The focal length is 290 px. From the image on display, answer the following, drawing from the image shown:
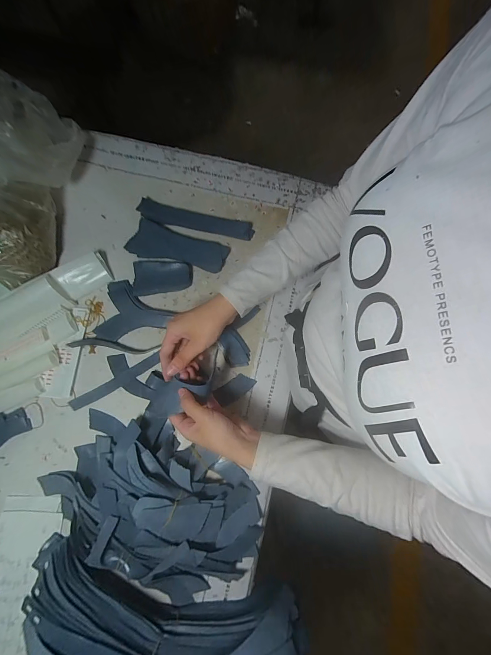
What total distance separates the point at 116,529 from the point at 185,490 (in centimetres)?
9.8

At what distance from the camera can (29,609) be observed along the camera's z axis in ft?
1.100

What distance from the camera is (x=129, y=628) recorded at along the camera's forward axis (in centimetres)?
34.3

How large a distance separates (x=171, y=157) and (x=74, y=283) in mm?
289

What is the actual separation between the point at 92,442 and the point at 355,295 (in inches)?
17.59

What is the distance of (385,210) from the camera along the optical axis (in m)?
0.194

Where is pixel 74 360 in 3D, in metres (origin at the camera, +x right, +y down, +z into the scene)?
(-0.279, 0.053, 0.467)

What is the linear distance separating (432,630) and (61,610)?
5.985ft

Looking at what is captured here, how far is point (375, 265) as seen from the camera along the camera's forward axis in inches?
7.80

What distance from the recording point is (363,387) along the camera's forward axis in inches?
7.82

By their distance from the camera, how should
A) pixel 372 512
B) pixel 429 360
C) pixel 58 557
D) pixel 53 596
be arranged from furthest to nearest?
pixel 58 557 → pixel 53 596 → pixel 372 512 → pixel 429 360

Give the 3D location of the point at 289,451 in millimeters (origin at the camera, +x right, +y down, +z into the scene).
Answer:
(52, 145, 336)

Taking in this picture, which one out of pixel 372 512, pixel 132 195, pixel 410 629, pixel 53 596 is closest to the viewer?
pixel 372 512

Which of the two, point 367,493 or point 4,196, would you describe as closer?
point 367,493

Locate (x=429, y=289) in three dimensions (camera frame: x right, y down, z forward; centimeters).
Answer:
(10.8, -2.2, 16.8)

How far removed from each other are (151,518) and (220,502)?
0.093 meters

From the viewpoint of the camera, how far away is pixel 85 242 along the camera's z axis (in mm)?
517

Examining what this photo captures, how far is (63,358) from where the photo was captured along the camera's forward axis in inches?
18.21

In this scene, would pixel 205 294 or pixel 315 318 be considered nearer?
pixel 315 318

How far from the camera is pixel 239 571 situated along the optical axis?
40.9 centimetres

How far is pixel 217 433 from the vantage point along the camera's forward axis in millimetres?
332

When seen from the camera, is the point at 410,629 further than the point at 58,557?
Yes

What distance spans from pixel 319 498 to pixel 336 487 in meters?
0.024
